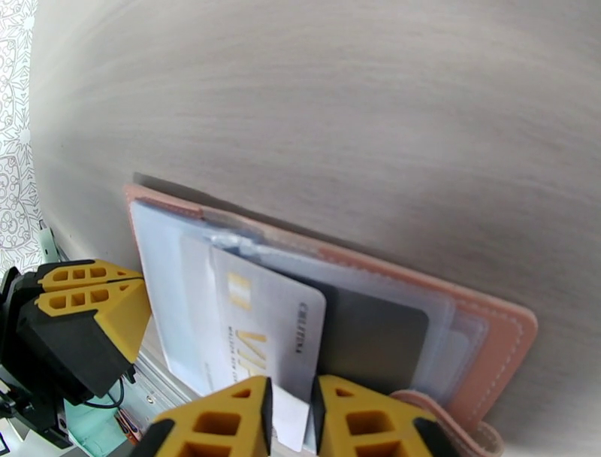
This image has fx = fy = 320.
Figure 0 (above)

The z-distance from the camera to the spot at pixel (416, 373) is 7 centimeters.
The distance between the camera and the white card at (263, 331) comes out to 9 centimeters.
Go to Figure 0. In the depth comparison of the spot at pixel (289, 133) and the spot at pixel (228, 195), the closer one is the spot at pixel (289, 133).
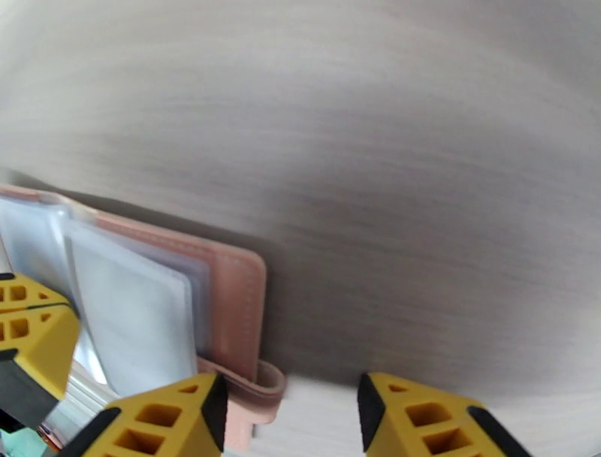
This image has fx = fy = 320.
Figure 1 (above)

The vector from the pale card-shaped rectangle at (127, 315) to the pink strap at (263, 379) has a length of 5 centimeters.
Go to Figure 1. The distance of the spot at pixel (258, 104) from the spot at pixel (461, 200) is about 5 centimeters.
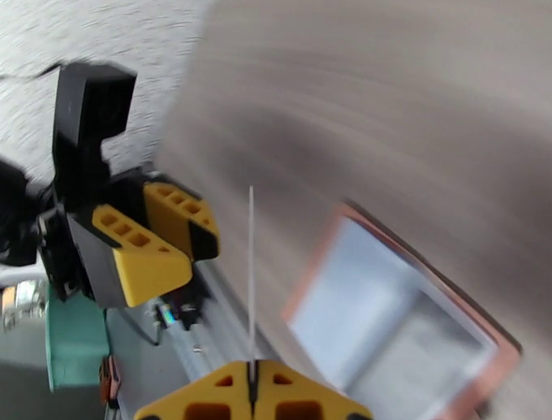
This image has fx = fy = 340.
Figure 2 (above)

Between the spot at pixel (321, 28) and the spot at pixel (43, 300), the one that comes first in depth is the spot at pixel (321, 28).
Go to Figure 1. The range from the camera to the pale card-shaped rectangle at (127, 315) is 9 centimeters.
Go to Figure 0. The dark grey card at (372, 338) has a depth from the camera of 8 centimeters.
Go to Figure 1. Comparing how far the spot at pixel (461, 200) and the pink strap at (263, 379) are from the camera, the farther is the pink strap at (263, 379).
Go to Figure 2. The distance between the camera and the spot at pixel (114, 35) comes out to 54 centimeters.
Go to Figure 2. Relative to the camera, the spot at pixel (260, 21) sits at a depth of 38 centimeters.
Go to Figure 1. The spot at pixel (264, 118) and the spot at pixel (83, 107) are 6 centimeters apart.
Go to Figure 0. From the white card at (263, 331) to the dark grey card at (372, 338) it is 3 centimeters.
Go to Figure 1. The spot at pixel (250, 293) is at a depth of 8 centimeters.
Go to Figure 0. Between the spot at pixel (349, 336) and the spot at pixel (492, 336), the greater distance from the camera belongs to the spot at pixel (349, 336).
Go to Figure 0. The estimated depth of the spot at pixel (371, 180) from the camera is 7 centimeters.
